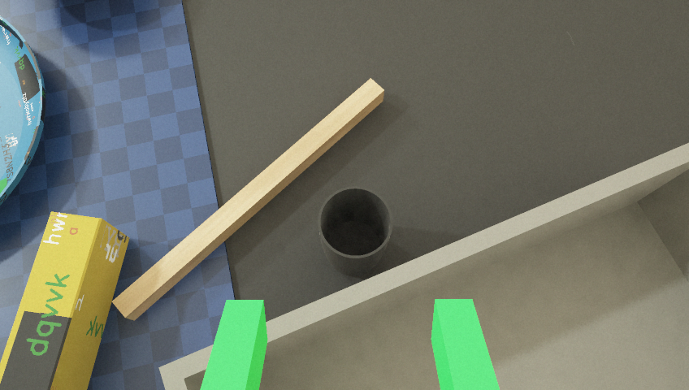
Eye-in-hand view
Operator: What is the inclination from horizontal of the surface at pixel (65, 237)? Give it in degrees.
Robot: about 0 degrees
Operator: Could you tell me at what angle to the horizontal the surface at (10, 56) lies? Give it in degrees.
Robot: about 23 degrees
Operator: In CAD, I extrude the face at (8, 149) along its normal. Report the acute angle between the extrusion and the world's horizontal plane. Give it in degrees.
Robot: about 90 degrees
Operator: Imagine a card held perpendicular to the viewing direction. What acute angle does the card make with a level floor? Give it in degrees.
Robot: about 20 degrees
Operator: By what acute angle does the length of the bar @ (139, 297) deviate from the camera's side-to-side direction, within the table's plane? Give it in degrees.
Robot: about 44 degrees
